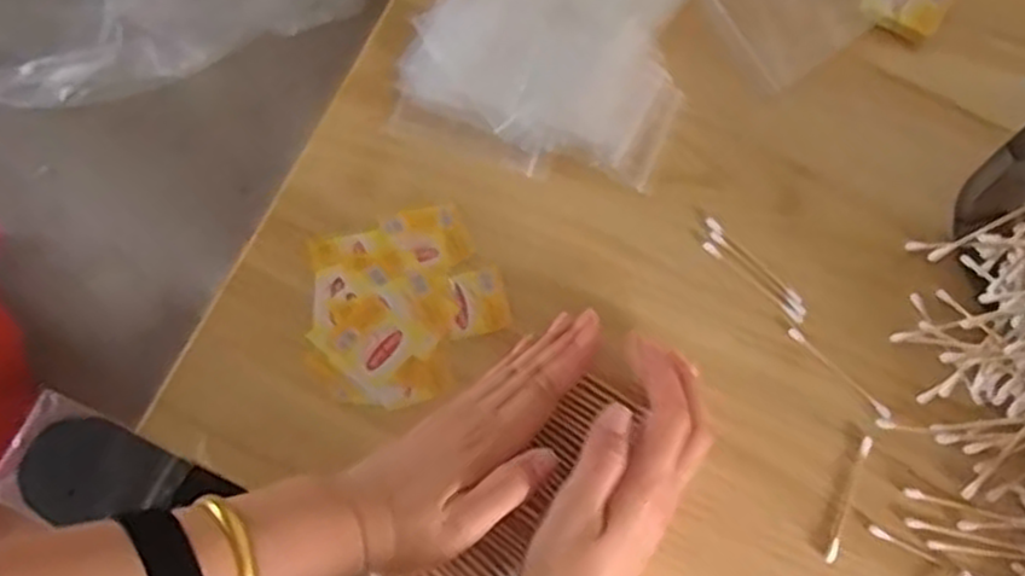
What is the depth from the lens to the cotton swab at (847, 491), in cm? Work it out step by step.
Edge pixels: (865, 434), (825, 564)
Actual size parallel to the image plane ~ 7.4 cm
Size in the image = sqrt((865 - 825)**2 + (564 - 434)**2) = 136 px
Focal length ~ 900 px
Distance = focal length * actual size / size in the image = 900 * 7.4 / 136 = 49.0 cm
